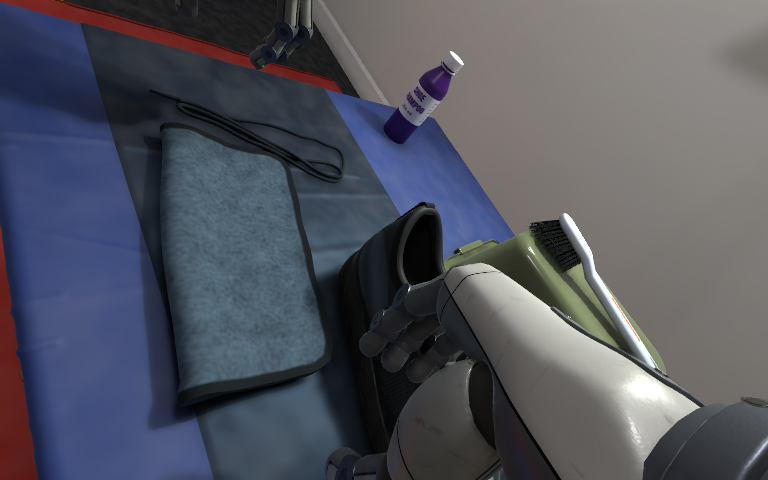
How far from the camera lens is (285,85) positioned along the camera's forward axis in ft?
1.612

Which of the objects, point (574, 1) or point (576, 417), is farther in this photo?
point (574, 1)

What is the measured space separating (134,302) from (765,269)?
118.5 cm

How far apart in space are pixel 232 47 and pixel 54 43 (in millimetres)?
1013

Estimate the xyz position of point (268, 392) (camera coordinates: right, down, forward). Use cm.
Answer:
(-8.8, 11.6, 25.1)

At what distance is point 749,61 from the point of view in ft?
2.440

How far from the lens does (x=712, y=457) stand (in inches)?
1.92

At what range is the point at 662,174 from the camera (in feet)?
2.842

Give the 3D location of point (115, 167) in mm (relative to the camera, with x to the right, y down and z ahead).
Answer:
(-225, -61, 276)

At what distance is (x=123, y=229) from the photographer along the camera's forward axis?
0.835 ft

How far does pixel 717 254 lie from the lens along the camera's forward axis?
0.815 m

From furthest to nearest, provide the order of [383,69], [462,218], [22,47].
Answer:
1. [383,69]
2. [462,218]
3. [22,47]

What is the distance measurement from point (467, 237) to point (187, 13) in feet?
1.527

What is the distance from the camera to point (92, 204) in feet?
0.823

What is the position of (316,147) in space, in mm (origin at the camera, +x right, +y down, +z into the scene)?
(-93, -127, 454)

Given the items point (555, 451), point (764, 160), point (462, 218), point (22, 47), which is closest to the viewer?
point (555, 451)

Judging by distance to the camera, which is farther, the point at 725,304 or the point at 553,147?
the point at 553,147

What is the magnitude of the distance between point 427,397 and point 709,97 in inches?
43.58

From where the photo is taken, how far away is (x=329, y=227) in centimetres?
38.5

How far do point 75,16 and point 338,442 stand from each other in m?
1.178

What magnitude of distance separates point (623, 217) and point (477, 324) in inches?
41.60

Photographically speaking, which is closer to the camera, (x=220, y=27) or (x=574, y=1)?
(x=574, y=1)

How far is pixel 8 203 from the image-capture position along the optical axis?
8.74 inches
